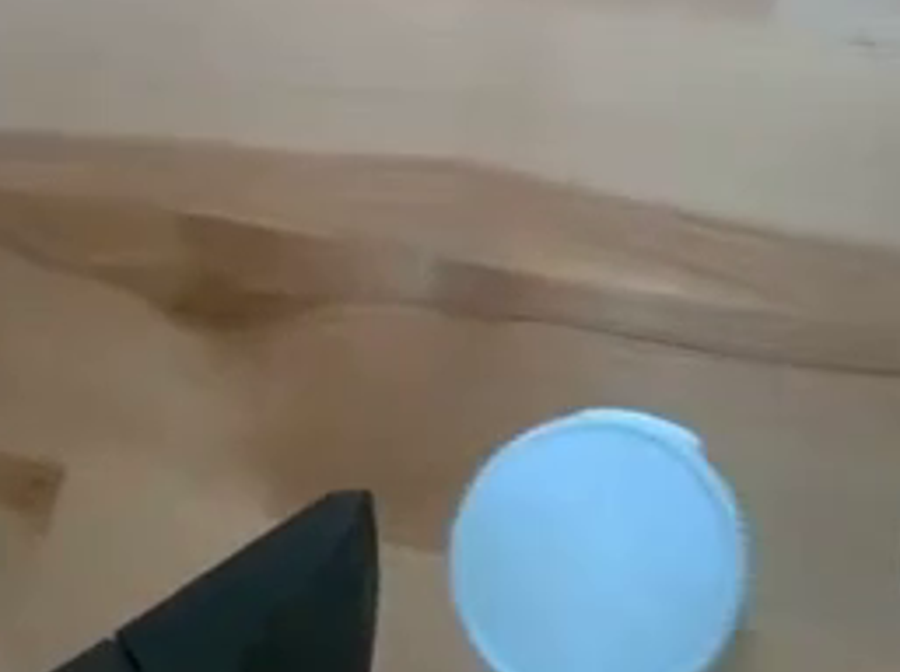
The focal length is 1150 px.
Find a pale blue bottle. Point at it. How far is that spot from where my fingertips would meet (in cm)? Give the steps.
Where the fingertips would meet: pixel (671, 550), depth ≈ 10.9 cm
Pale blue bottle: pixel (600, 565), depth ≈ 10.2 cm
Forward = object depth − fingertip depth = 10.2 − 10.9 = -0.7 cm
Right of the fingertips ≈ -0.7 cm
Down from the fingertips ≈ 0.0 cm
Distance = √(forward² + right² + down²) = √((-0.7)² + (-0.7)² + 0.0²) = 1.0 cm
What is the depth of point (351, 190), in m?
0.18
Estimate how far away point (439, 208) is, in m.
0.18
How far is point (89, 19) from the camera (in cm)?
20.1
